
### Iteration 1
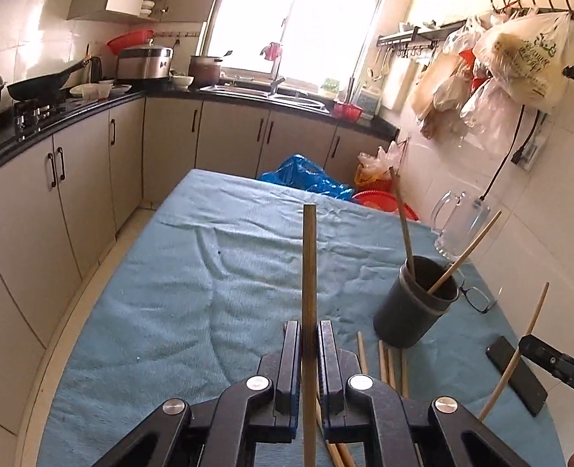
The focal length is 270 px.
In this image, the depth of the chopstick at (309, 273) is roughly 108mm.
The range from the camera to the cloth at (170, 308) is 289mm.
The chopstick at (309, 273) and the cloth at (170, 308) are 243mm apart.

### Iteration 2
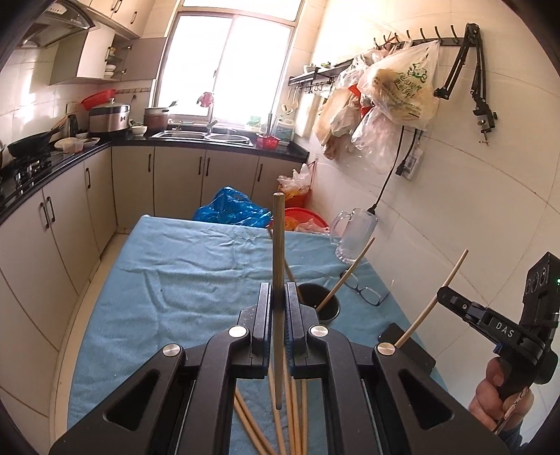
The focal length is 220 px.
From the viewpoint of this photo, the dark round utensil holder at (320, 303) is 351mm away.
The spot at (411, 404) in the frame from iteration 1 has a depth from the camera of 61mm.
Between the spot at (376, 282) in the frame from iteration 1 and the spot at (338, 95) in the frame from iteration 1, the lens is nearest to the spot at (376, 282) in the frame from iteration 1.
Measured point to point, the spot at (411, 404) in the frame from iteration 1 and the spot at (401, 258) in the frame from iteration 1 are 474mm apart.
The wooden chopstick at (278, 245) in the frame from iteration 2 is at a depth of 108mm.
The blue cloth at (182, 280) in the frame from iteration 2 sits 406mm from the camera.
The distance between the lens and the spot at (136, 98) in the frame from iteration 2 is 1297mm.
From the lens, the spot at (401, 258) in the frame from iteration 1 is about 496mm away.
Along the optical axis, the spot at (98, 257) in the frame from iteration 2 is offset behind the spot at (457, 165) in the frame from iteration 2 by 658mm.
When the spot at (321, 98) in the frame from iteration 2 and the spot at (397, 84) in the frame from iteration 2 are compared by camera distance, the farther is the spot at (321, 98) in the frame from iteration 2.
